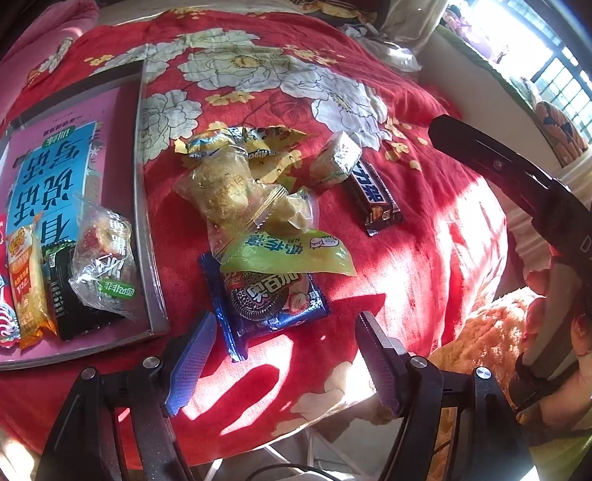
Between the point at (162, 407) and the point at (205, 174), what's closest to the camera? -> point at (162, 407)
The point at (114, 245) — depth? Use m. A rough figure will do. Just the number. -> 0.10
What is the depth separation between the point at (148, 255) and the point at (259, 57), the farther of the two? Use m. A rough figure will do. Just the number. -> 0.13
Distance from the point at (205, 174) to the point at (148, 255)? Use m. A rough figure will do. Just the number. -> 0.06
Which is nearer in depth, the point at (402, 205) or the point at (418, 99)? -> point at (402, 205)
How far apart, point to point, are the point at (162, 407) and the point at (259, 57)? Use m. A rough figure will do. Just the number. -> 0.37
